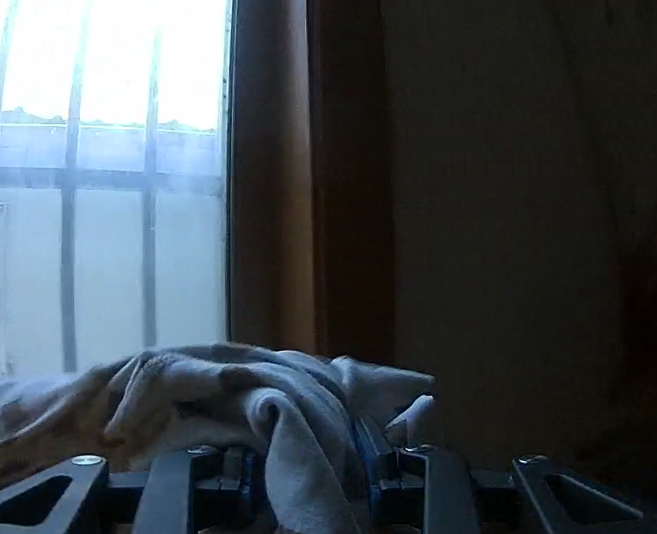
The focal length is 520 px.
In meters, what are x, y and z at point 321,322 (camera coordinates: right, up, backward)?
(-0.007, -0.062, -0.574)

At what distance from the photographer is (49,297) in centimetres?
53.9

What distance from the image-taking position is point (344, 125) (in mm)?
603

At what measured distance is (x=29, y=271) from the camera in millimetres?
529

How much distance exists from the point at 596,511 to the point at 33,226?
0.61 m

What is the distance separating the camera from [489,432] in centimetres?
69.5

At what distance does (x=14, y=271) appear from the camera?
0.52 metres

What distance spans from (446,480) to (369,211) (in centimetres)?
54.2

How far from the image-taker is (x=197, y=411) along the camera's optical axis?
4.85 inches

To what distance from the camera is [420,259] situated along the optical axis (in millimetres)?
648

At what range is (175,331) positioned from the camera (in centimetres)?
61.2

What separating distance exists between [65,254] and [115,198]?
0.296 feet

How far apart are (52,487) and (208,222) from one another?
1.915 feet

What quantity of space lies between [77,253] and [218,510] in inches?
21.67

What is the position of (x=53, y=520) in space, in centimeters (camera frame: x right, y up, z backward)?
(-4.0, -3.6, -6.1)

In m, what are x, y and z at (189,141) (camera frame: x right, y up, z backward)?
(-0.176, 0.163, -0.637)

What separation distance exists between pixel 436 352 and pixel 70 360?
45.5 cm

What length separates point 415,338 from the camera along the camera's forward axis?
0.64 meters
